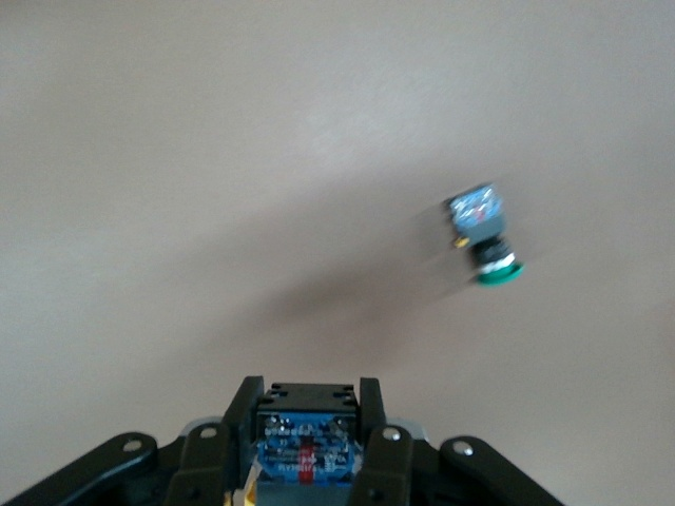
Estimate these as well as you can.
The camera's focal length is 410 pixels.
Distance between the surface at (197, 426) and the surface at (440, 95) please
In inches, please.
approx. 11.8 in
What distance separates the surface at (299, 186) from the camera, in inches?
approx. 13.7 in
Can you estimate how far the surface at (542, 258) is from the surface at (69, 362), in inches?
approx. 17.8 in
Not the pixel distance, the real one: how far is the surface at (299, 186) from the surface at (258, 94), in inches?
approx. 3.2 in
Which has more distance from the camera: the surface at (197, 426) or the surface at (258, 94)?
the surface at (258, 94)
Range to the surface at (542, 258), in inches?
approx. 13.8 in
